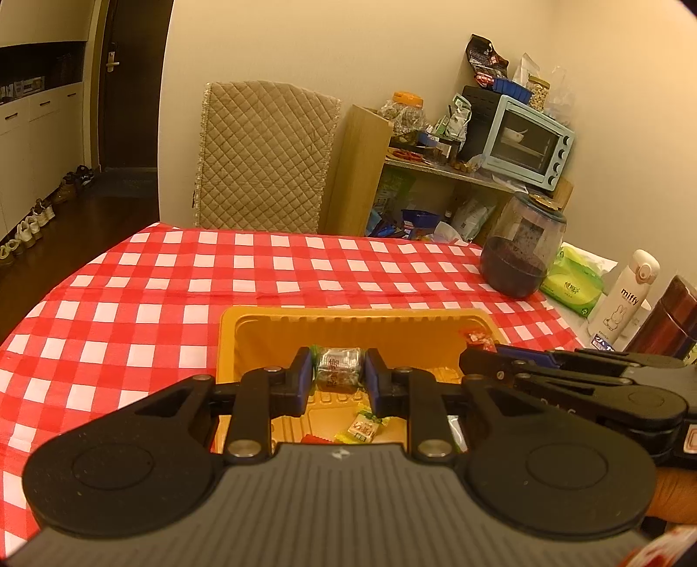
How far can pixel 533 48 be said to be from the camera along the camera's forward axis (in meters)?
1.036

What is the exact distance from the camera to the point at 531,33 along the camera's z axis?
3.243 ft

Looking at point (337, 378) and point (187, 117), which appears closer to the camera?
point (337, 378)

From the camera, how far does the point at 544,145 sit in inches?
41.37

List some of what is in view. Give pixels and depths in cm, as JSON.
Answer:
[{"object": "yellow tray", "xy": [227, 332], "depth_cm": 24.0}, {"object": "checked tablecloth", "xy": [153, 288], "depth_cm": 34.0}, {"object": "small silvery candy", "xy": [339, 366], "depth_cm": 14.1}, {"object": "yellow-and-green candy", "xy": [363, 427], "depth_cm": 24.9}]

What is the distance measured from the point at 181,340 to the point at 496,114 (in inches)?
44.93

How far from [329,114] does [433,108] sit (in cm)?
51.3

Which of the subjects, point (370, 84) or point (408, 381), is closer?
point (408, 381)

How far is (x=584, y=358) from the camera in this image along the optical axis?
0.155m

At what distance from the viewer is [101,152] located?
7.236 ft

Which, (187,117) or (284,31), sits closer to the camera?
(284,31)

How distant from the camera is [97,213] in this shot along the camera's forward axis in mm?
1787

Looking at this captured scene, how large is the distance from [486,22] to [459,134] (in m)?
0.596

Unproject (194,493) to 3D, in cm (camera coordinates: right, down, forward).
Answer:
(-2.6, 3.8, 4.4)

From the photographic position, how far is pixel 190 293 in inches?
13.72

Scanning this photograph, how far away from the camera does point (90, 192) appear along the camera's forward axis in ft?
6.491

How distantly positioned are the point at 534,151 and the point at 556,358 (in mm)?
1238

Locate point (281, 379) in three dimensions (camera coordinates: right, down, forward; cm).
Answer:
(-2.0, 3.5, 10.4)
